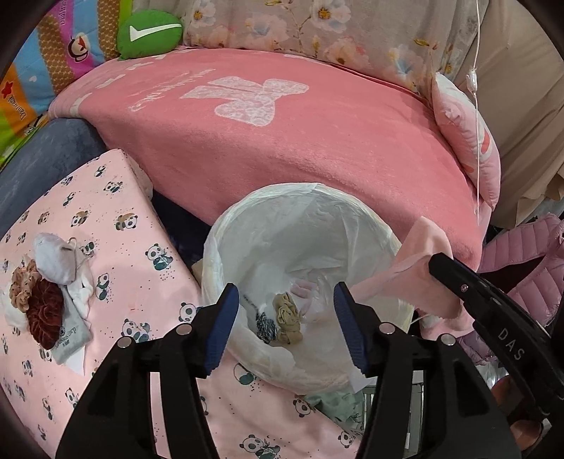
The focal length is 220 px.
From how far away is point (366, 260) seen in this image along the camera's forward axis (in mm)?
307

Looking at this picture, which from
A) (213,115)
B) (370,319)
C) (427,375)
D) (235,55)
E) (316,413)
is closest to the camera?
(427,375)

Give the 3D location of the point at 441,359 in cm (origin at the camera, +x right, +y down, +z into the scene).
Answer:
(5.6, 4.6, 5.3)

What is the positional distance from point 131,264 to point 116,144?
0.41 meters

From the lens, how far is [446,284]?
0.12 meters

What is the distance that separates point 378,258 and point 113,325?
0.34m

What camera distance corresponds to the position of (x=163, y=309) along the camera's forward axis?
18.1 cm

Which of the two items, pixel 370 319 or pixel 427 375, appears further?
pixel 370 319

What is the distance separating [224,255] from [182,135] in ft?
0.75

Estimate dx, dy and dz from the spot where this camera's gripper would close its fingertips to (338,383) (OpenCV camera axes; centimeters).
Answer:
(4.7, 10.2, 2.6)

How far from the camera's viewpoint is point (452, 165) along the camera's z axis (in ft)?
1.31

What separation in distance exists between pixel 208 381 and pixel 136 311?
0.10 metres

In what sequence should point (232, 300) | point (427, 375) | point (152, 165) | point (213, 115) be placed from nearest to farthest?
point (427, 375)
point (232, 300)
point (213, 115)
point (152, 165)

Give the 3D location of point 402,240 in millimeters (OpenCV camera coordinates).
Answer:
(191, 16, 324)

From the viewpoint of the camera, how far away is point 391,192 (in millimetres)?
292

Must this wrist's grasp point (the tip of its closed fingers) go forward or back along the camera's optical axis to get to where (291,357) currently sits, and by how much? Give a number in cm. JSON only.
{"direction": "forward", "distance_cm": 4.4}

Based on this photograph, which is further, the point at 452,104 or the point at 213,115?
the point at 452,104

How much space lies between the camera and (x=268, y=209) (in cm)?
28.9

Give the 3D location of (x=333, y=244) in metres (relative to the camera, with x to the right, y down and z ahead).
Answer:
(0.077, 0.021, 0.350)

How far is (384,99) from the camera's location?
51.4cm

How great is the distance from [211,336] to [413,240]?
15.9 cm

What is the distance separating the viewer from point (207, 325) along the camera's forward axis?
8.1cm

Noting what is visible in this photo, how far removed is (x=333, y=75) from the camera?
0.56 m

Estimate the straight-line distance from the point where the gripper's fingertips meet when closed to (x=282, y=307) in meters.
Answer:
0.28

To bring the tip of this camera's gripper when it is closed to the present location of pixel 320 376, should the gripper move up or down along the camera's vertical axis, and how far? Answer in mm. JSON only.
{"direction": "down", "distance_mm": 95}

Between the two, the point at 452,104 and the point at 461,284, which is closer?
the point at 461,284

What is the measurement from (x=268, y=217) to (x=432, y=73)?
79.8 centimetres
